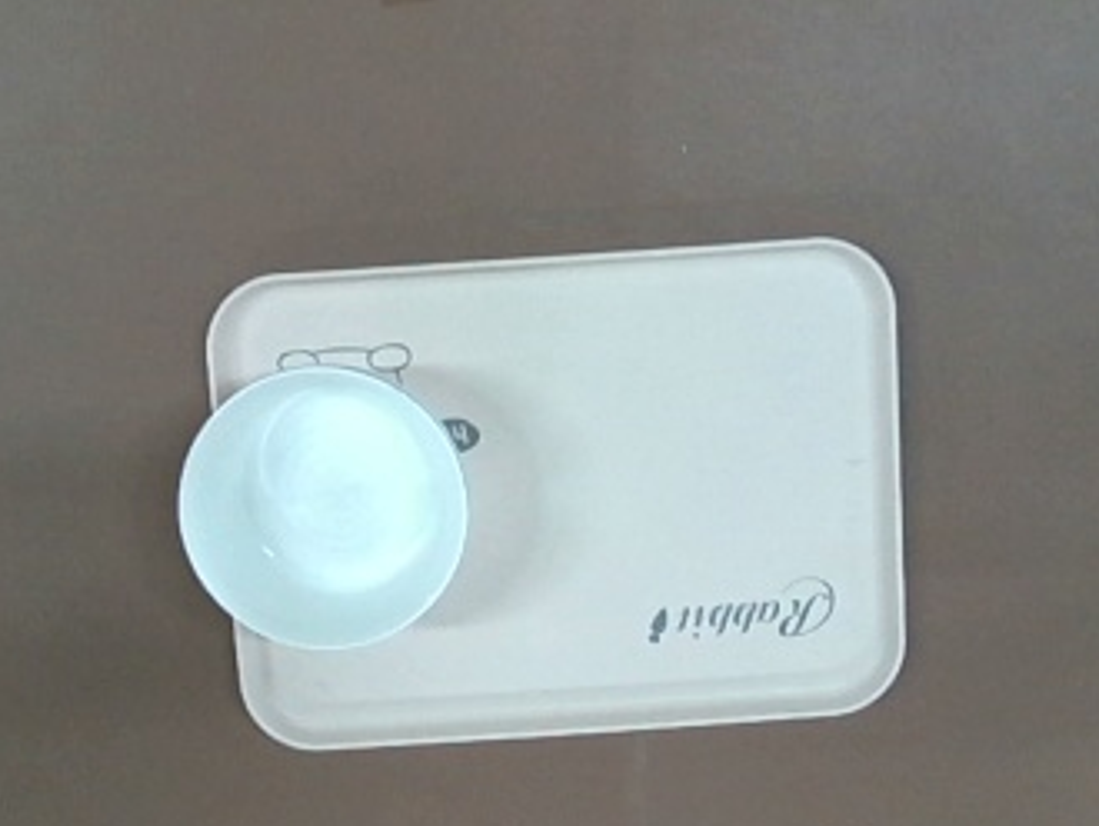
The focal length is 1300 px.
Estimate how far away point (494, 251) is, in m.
0.575
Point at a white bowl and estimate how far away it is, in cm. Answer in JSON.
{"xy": [324, 501], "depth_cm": 57.3}
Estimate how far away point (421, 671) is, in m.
0.598
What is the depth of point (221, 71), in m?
0.564
